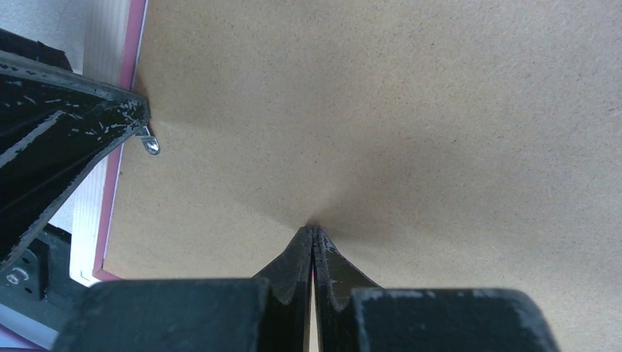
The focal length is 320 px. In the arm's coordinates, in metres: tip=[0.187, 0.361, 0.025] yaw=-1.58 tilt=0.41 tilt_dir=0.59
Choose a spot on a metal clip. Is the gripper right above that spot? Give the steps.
Metal clip: pixel (147, 138)
Where the gripper would land: (312, 236)
Error right in the image ≈ -0.075 m
Error up in the image ≈ 0.042 m
Image right, in the arm's axes = (cos(yaw), sin(yaw)) = (cos(-1.58), sin(-1.58)) = (-0.009, -1.000)
Image up, in the arm's axes = (-sin(yaw), cos(yaw)) = (1.000, -0.009)
Move = error right · image right + error up · image up = -0.075 · (-0.009, -1.000) + 0.042 · (1.000, -0.009) = (0.043, 0.075) m
Goal = tip + move = (0.187, 0.361) + (0.043, 0.075) = (0.230, 0.436) m
Length of the move = √(0.043² + 0.075²) = 0.086 m
Lined up (within 0.02 m)? 0.086 ≥ 0.02, so no
